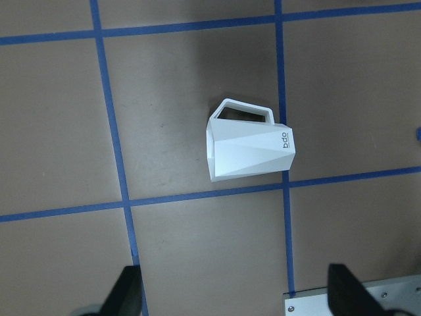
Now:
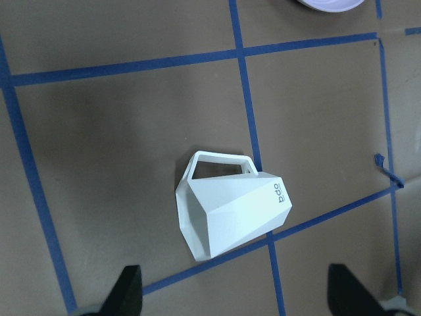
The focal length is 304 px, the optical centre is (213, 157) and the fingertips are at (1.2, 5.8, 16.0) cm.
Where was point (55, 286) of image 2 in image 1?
[116, 178]
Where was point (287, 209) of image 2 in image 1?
[291, 155]
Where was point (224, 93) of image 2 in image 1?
[258, 53]
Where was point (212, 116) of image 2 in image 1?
[245, 72]
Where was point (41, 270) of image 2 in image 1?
[108, 165]
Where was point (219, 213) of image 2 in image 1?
[225, 144]
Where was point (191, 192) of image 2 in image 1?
[209, 127]
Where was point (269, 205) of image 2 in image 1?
[273, 148]
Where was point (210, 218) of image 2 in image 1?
[216, 146]
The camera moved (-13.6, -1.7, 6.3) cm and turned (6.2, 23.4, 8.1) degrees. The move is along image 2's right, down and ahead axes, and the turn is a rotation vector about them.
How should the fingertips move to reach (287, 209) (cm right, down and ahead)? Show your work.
Match in image 1: (291, 155)
Lens distortion: small
Without the rotation = (291, 155) rotated by (-6.2, -23.4, -8.1) degrees = (166, 186)
Shift in x = 166 − 287 = -121 px
Pixels from centre = 166 − 213 = -47 px
Depth = (focal length × move right − pixels from centre × move ahead) / shift = (304 × (-13.6) − (-47) × 6.3) / (-121) = (-4134.4 − (-296.1)) / (-121) = -3838.3 / (-121) = 31.7 cm
Right of the camera = (x − centre x) × depth / focal length = (287 − 213) × 31.7 / 304 = 7.7 cm
Down from the camera = (y − centre y) × depth / focal length = (209 − 157) × 31.7 / 304 = 5.4 cm
Offset = (right, down, depth) − fingertips = (7.7, 5.4, 31.7) − (1.2, 5.8, 16.0) = (6.5, -0.4, 15.7) cm
Is that point where the fingertips would close? no
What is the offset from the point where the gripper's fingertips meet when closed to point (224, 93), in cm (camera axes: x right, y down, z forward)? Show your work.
Match in image 1: (258, 53)
Lens distortion: small
Without the rotation = (258, 53) rotated by (-6.2, -23.4, -8.1) degrees = (119, 90)
Shift in x = 119 − 224 = -105 px
Pixels from centre = 119 − 213 = -94 px
Depth = (focal length × move right − pixels from centre × move ahead) / shift = (304 × (-13.6) − (-94) × 6.3) / (-105) = (-4134.4 − (-592.2)) / (-105) = -3542.2 / (-105) = 33.7 cm
Right of the camera = (x − centre x) × depth / focal length = (224 − 213) × 33.7 / 304 = 1.2 cm
Down from the camera = (y − centre y) × depth / focal length = (93 − 157) × 33.7 / 304 = -7.1 cm
Offset = (right, down, depth) − fingertips = (1.2, -7.1, 33.7) − (1.2, 5.8, 16.0) = (0.0, -12.9, 17.7) cm
Is that point where the fingertips would close? no
